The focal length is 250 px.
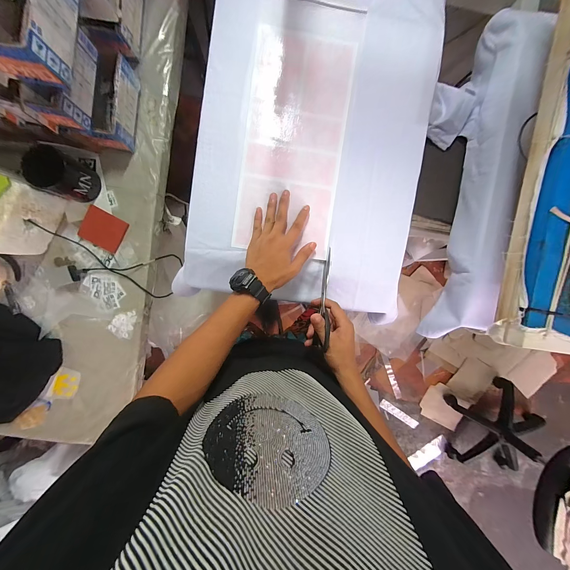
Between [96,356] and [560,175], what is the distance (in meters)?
0.919

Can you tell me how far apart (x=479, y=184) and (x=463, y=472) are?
1.807 meters

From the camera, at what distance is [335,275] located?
1.523ft

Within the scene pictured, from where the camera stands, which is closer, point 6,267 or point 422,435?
point 6,267

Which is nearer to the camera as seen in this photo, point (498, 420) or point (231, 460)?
point (231, 460)

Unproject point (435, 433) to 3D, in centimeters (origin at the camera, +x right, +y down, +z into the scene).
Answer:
(87.6, 86.5, 143.1)

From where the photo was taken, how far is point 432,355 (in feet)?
4.546

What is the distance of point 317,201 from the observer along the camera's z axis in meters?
0.448

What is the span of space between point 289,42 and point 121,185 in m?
0.447

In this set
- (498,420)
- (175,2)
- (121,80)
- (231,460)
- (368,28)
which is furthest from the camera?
(498,420)

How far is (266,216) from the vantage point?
440mm

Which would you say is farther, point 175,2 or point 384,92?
point 175,2

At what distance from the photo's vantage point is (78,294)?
22.34 inches

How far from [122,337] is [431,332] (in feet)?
2.319

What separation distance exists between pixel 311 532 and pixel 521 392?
1.921 metres

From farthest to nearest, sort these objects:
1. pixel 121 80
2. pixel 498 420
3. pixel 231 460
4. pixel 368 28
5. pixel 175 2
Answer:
pixel 498 420
pixel 175 2
pixel 121 80
pixel 368 28
pixel 231 460

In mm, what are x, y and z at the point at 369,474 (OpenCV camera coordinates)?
(79, 178, 231)

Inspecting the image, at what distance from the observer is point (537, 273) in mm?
351

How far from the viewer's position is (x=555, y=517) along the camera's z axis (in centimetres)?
92.5

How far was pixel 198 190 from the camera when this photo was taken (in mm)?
438

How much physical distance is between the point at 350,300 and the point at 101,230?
1.847 feet

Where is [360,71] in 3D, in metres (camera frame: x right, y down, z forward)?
(0.134, -0.376, 0.433)

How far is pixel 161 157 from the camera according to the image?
560mm
